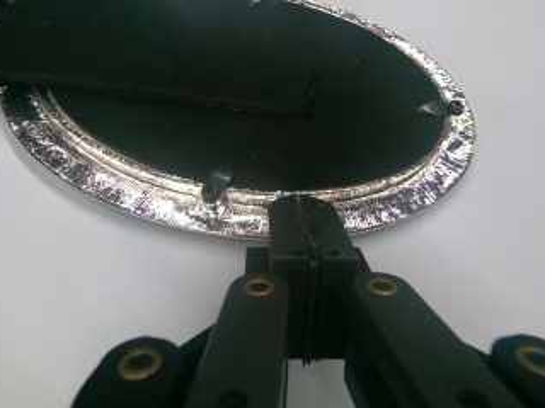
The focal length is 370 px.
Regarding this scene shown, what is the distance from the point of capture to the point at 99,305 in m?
0.120

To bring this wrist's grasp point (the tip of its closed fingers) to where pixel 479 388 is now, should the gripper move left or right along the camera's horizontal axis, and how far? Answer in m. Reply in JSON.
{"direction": "right", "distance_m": 0.019}

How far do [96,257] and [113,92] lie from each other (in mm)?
74

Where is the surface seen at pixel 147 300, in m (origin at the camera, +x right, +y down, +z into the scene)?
(-0.042, 0.032, 0.123)

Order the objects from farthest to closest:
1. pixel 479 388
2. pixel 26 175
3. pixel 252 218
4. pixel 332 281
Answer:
1. pixel 26 175
2. pixel 252 218
3. pixel 332 281
4. pixel 479 388

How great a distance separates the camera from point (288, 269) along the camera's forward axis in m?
0.077

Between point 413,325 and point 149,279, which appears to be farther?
point 149,279

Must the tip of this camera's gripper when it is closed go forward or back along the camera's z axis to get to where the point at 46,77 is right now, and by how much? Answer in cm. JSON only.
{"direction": "forward", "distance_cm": 3.8}

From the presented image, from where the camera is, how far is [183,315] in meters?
0.115

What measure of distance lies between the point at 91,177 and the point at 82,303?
0.137 ft

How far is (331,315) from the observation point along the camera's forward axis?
0.078 meters

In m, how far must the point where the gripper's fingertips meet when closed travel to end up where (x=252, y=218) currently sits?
0.014

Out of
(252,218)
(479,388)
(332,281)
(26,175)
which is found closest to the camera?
(479,388)

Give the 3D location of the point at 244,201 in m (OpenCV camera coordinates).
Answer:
(-0.009, -0.001, 0.120)

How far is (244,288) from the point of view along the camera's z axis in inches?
2.74

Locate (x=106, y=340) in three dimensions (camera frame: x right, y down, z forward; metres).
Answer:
(-0.052, 0.043, 0.114)

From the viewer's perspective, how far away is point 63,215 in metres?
0.127

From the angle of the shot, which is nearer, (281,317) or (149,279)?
(281,317)

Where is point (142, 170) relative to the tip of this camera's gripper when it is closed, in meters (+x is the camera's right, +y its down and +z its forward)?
(-0.052, -0.020, 0.013)

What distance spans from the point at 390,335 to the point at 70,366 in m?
0.099

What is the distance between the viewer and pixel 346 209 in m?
0.131

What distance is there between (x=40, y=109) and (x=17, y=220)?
1.75 inches

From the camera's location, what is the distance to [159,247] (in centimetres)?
12.3

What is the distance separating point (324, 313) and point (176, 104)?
122 mm

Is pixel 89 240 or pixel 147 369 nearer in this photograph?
pixel 147 369

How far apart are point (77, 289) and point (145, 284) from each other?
22 millimetres

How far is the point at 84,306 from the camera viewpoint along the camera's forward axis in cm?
12.0
